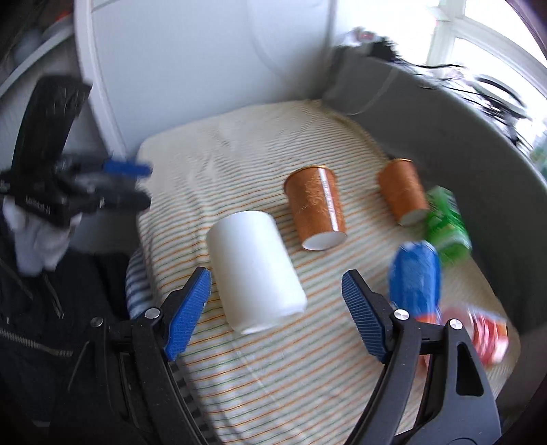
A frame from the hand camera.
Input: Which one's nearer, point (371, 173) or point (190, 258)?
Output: point (190, 258)
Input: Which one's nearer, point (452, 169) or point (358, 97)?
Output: point (452, 169)
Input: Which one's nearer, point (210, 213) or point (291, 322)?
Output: point (291, 322)
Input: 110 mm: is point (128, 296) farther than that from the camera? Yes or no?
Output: Yes
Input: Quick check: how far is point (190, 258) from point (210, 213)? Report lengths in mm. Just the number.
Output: 72
